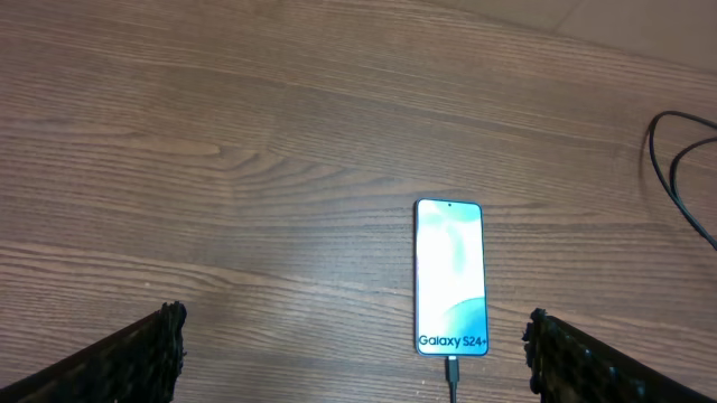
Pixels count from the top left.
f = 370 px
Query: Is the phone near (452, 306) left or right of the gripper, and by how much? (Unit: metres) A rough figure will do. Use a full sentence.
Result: To line the gripper up with the phone near (452, 306), it needs to move 0.09 m to the right.
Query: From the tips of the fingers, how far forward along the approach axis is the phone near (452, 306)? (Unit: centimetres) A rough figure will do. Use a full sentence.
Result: The forward offset of the phone near (452, 306) from the gripper's fingertips along the tool axis is 21 cm.
